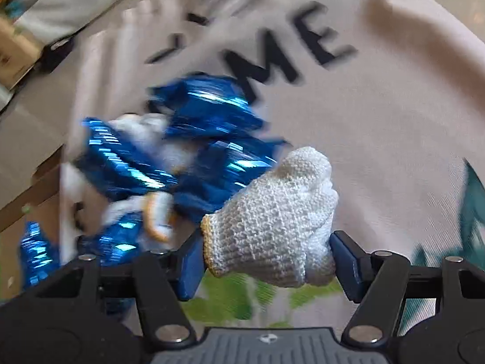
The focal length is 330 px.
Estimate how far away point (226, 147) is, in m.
0.258
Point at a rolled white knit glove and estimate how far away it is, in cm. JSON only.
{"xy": [275, 220], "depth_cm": 11.9}
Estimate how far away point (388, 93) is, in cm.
27.5
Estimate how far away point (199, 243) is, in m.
0.116
